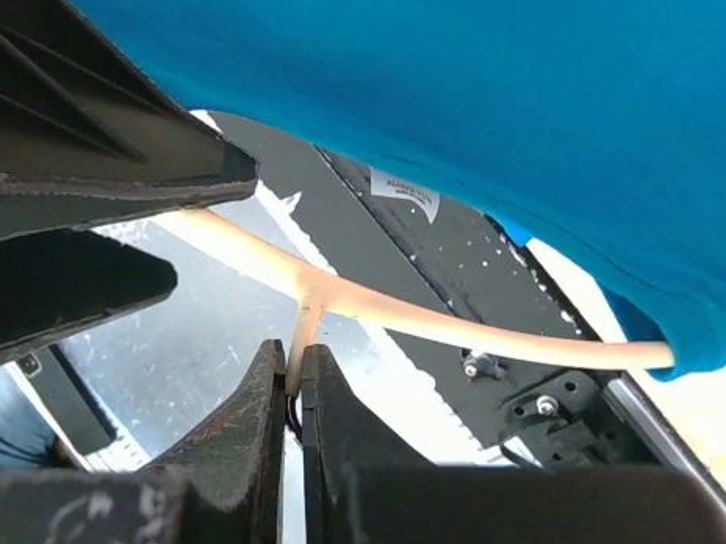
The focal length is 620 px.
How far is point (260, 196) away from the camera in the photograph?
0.450 m

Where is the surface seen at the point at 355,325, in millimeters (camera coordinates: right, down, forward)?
(-6, 40, 462)

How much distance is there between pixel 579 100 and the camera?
0.901ft

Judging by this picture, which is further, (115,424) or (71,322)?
(115,424)

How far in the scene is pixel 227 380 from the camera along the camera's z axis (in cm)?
54.6

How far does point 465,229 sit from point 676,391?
0.525 ft

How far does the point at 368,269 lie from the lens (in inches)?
17.20

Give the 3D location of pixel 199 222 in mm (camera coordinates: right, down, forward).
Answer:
(-40, -12, 147)

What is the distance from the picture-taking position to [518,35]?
26.9 cm

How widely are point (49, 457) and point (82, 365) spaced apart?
16.8 cm

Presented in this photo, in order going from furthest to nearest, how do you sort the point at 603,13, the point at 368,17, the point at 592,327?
the point at 592,327 > the point at 603,13 > the point at 368,17

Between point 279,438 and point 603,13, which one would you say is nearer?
point 279,438

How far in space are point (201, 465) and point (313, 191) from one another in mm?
366

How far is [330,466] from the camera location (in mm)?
73

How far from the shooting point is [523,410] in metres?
0.429

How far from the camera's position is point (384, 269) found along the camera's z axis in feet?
1.414

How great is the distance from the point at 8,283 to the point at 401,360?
33.1 centimetres

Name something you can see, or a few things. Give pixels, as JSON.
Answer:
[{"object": "hanger", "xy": [442, 321]}]
